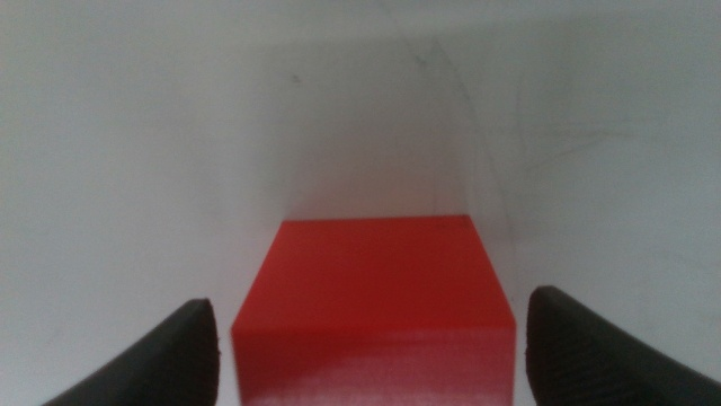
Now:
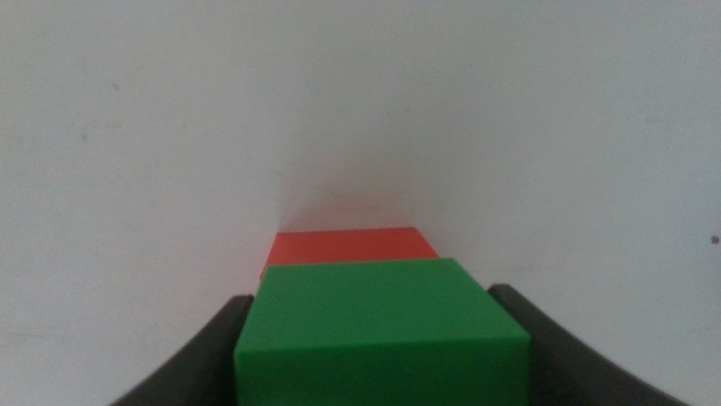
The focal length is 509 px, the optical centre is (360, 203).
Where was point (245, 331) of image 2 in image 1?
on the gripper
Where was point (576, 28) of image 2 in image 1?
out of view
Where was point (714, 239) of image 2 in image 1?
out of view
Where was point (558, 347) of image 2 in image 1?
on the gripper
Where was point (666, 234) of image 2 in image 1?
out of view
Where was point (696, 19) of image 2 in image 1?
out of view
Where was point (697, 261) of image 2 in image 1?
out of view
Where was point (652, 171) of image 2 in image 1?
out of view
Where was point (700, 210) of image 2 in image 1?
out of view
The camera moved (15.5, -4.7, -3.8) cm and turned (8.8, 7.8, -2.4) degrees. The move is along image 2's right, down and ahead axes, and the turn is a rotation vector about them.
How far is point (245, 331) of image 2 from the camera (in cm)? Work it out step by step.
Same point in image 1: it moves with the camera, so can't triangulate
Estimated depth: about 8.9 cm
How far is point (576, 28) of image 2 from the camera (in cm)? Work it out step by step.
Same point in image 1: out of view, so can't triangulate
Estimated depth: about 18.0 cm
